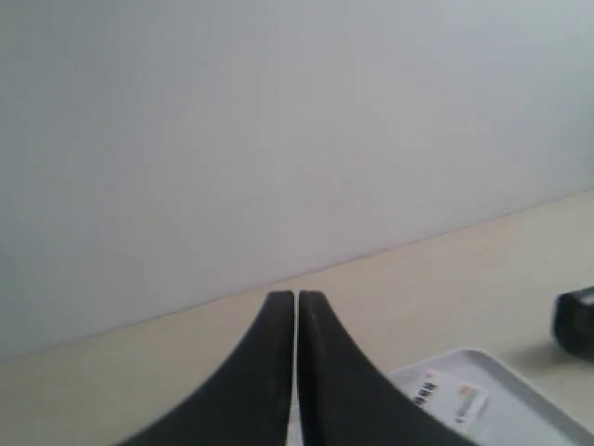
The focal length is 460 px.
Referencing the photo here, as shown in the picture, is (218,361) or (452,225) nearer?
(218,361)

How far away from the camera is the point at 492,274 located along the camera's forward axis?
694 mm

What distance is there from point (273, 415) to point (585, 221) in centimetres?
92.6

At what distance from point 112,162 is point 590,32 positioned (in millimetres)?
812

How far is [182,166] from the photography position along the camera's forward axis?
62.4 centimetres

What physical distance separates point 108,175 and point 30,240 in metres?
0.13

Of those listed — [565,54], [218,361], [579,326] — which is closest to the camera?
[579,326]

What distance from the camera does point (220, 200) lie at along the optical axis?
659mm

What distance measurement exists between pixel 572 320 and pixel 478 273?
22.0 cm

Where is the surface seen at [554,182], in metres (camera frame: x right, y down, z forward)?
(0.503, -0.038, 0.895)

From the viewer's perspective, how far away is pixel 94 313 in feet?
2.12

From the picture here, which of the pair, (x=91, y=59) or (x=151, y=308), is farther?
(x=151, y=308)

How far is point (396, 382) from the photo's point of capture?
495 mm

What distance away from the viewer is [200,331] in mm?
645

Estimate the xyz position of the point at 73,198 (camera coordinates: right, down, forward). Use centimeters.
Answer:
(-28.3, -0.5, 58.8)

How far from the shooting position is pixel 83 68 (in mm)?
544

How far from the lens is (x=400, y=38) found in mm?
673

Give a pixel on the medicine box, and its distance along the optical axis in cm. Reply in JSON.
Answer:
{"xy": [447, 398], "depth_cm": 41.3}
